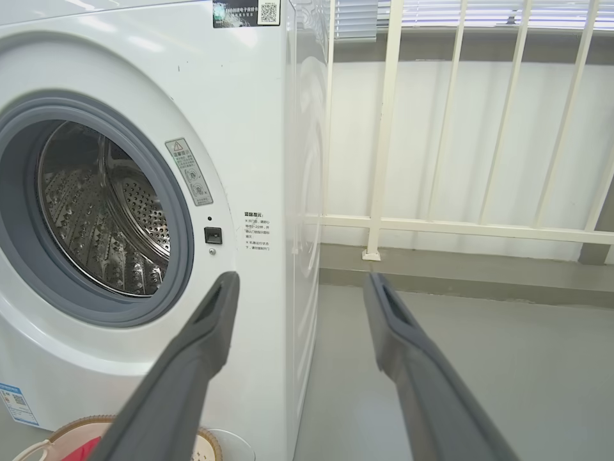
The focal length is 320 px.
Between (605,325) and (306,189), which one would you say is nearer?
(306,189)

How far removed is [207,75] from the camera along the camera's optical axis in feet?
1.08

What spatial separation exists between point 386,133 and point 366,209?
0.34 metres

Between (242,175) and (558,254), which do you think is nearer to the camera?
(242,175)

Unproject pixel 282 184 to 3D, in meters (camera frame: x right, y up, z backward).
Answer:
(-0.028, 0.050, -0.353)

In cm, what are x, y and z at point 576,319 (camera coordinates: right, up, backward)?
(93.8, -30.8, -108.8)

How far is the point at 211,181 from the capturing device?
1.246 feet

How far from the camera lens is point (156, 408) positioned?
0.06 metres

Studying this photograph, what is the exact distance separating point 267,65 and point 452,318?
103.6 cm

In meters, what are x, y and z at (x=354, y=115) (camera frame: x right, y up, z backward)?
(0.184, 0.455, -1.301)

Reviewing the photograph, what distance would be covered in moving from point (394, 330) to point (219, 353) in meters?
0.05

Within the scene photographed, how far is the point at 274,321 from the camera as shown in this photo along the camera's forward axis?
408 mm

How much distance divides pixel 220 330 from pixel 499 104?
146.3 centimetres

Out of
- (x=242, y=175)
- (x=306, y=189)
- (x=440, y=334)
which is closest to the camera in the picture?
(x=242, y=175)

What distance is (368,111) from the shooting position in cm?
129.0

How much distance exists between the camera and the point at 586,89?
1205 mm

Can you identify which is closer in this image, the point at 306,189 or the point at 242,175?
the point at 242,175

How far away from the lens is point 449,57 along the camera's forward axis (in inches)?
48.52

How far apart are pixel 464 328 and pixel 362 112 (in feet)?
2.90

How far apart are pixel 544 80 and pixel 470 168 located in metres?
0.38

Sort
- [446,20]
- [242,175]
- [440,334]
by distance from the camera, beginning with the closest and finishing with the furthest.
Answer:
[242,175], [440,334], [446,20]

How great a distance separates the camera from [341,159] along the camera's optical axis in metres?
1.35

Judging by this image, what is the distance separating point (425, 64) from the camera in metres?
1.25
